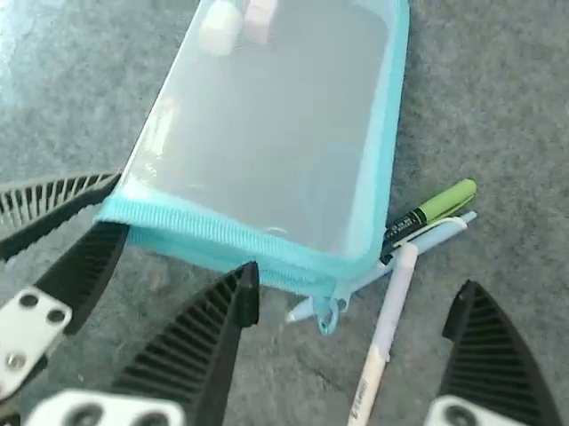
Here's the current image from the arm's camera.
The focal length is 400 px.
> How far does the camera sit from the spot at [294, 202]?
20.0 centimeters
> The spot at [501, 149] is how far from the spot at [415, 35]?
9.8 centimeters
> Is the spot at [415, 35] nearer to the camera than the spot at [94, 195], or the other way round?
The spot at [94, 195]
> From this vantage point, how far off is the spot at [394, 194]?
27.1 centimeters
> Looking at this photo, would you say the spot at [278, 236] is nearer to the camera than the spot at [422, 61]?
Yes
